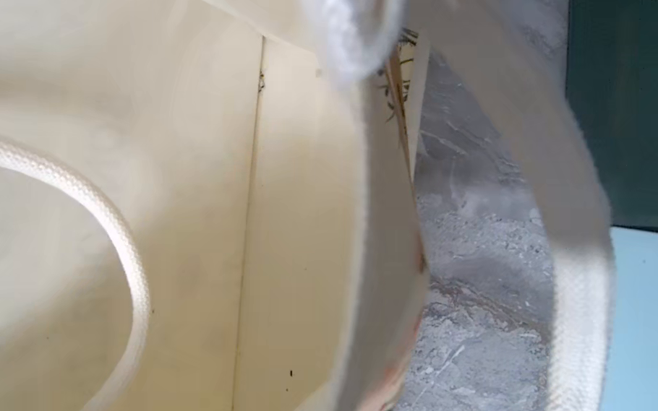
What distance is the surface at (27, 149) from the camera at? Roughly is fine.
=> Estimated at 0.20 m.
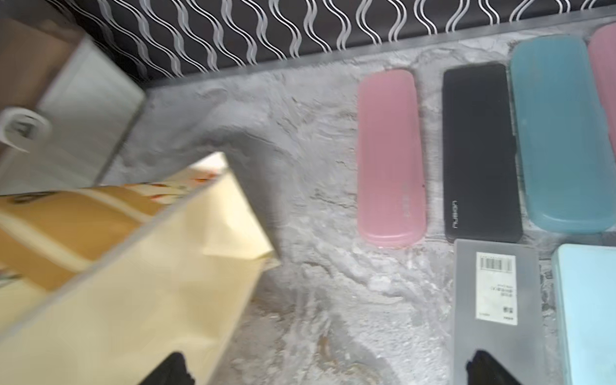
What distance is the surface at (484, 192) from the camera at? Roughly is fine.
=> Estimated at 0.32 m.
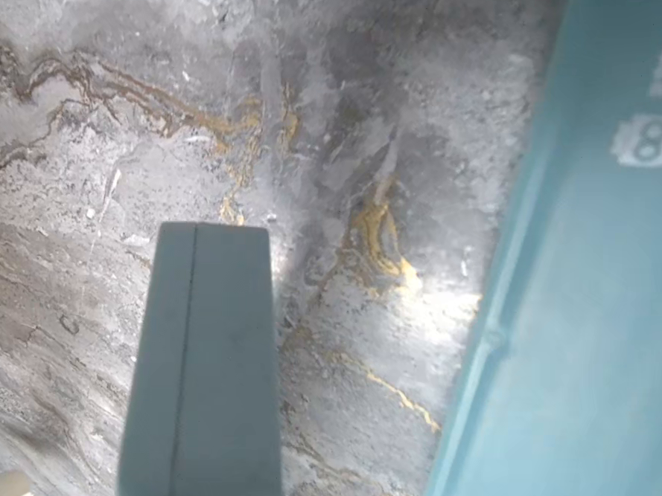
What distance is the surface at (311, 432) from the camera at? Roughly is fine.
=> Estimated at 0.21 m.
